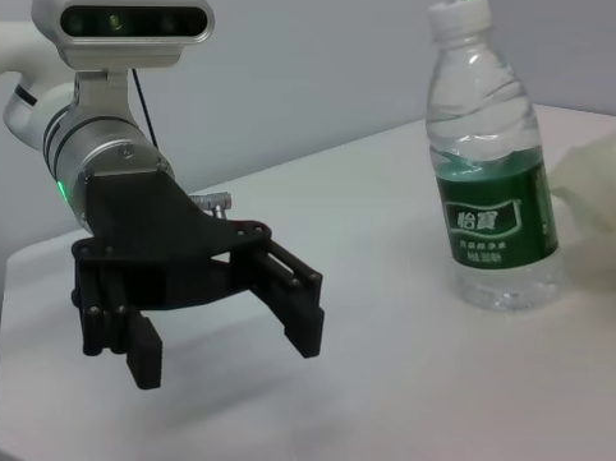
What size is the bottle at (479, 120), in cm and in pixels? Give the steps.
True size ≈ 17.7 cm
Edges: (456, 0), (517, 309)
Apparent size = √((517 - 456)² + (309 - 0)²) = 315 px
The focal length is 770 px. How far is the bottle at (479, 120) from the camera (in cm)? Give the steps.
Depth = focal length × true size / apparent size = 770 × 17.7 / 315 = 43.3 cm
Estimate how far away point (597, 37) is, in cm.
73.6
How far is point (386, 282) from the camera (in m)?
0.523
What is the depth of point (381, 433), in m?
0.368
